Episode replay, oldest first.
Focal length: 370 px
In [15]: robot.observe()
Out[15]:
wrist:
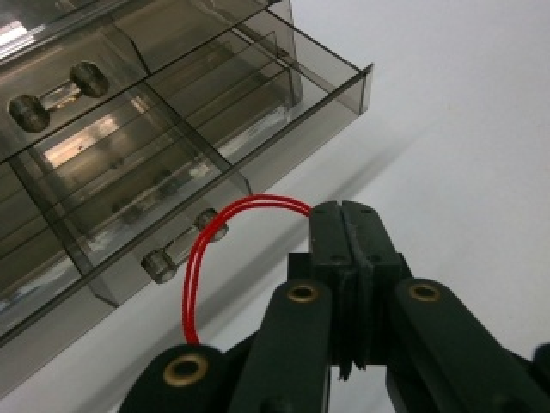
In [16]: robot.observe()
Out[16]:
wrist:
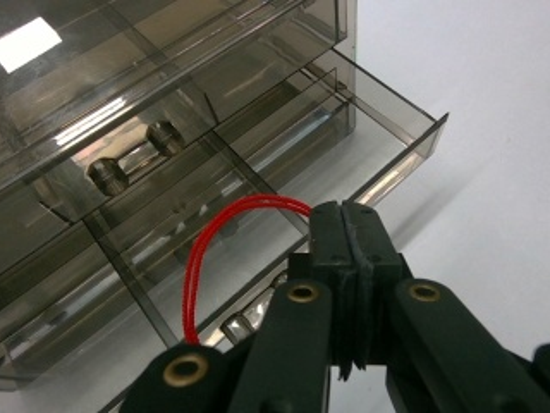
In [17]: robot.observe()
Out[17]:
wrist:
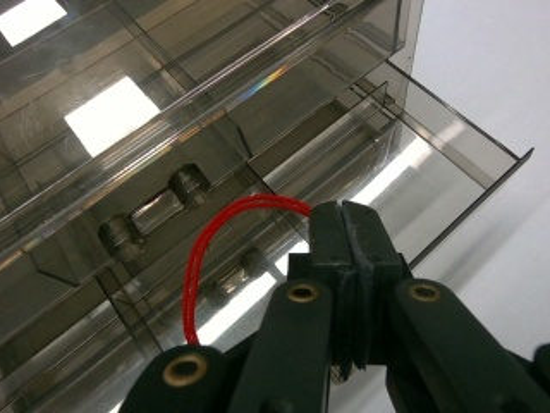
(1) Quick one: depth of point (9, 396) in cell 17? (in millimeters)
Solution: Approx. 150 millimetres
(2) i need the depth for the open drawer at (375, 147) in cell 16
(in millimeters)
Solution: Approx. 237 millimetres
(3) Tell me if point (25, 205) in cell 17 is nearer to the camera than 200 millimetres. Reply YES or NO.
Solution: YES
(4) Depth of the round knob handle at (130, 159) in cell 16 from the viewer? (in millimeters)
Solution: Approx. 146 millimetres
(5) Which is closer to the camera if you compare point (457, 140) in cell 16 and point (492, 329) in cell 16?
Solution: Point (492, 329) in cell 16
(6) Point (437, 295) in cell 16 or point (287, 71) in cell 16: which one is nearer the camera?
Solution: Point (437, 295) in cell 16
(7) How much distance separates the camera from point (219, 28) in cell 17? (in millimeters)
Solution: Approx. 179 millimetres
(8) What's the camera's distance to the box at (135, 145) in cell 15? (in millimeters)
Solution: Approx. 196 millimetres
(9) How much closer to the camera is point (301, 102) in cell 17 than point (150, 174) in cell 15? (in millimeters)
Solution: 83 millimetres
